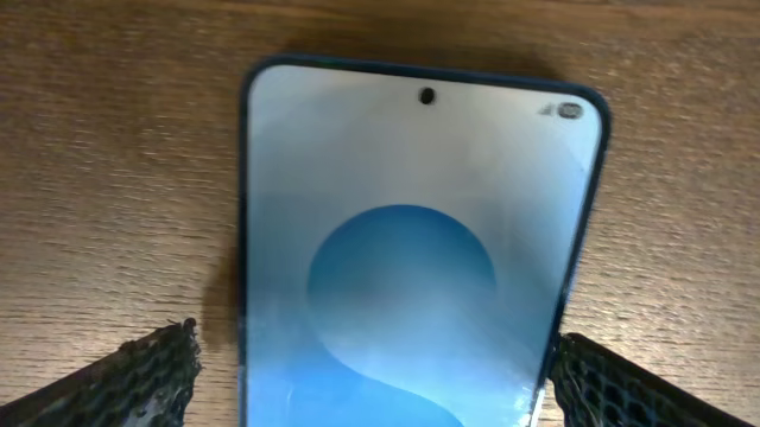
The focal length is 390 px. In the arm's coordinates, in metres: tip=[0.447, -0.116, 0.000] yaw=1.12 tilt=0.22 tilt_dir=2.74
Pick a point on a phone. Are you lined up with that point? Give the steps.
Phone: at (420, 167)
Where the gripper would land: (377, 350)
Error right in the image ≈ 0.009 m
Error up in the image ≈ 0.046 m
Image right, in the arm's axes = (cos(yaw), sin(yaw)) = (cos(1.12), sin(1.12)) = (0.436, 0.900)
Image up, in the arm's axes = (-sin(yaw), cos(yaw)) = (-0.900, 0.436)
Move = error right × image right + error up × image up = 0.009 × (0.436, 0.900) + 0.046 × (-0.900, 0.436) = (-0.037, 0.028) m
Target = tip + move = (0.447, -0.116) + (-0.037, 0.028) = (0.410, -0.088) m
Length of the move = √((-0.037)² + 0.028²) = 0.046 m
Lined up (within 0.02 m)? 0.046 ≥ 0.02, so no
